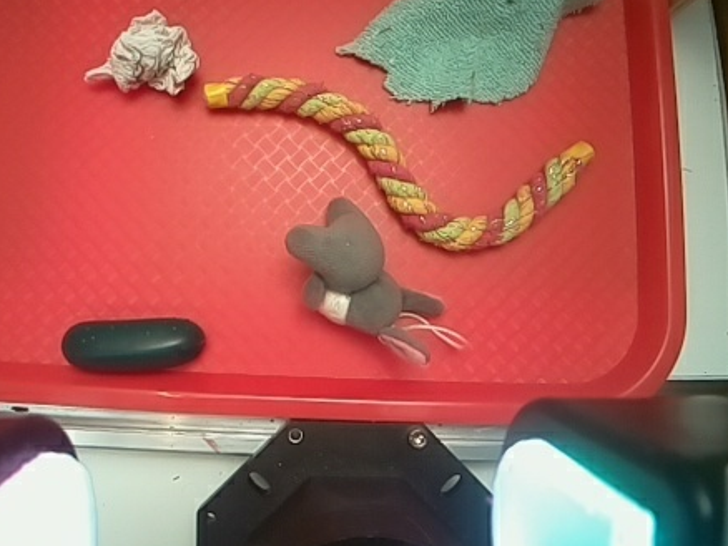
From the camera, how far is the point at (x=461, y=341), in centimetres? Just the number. 27.9
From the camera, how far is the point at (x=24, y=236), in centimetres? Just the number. 25.4
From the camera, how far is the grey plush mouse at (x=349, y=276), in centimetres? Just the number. 23.7
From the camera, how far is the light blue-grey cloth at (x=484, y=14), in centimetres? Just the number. 27.7
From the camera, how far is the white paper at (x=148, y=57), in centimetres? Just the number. 24.6
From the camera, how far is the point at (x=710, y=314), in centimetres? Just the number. 30.8
